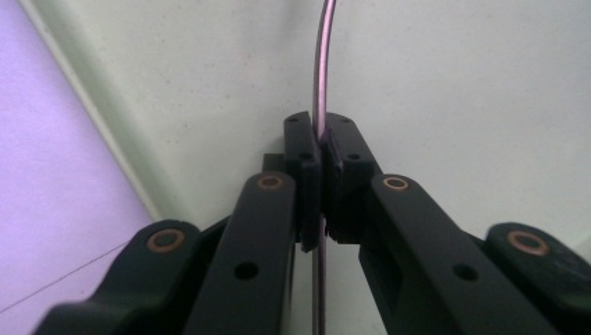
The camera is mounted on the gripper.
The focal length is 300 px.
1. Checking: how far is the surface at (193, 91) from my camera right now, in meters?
0.102 m
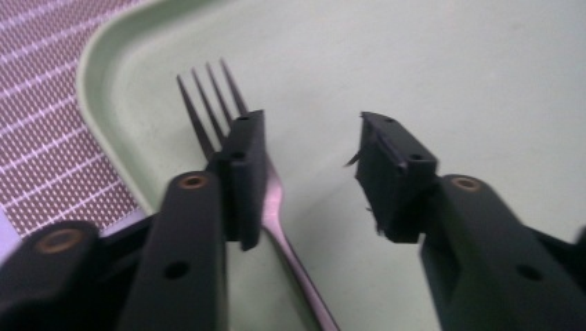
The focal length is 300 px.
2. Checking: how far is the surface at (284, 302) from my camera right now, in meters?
0.120 m
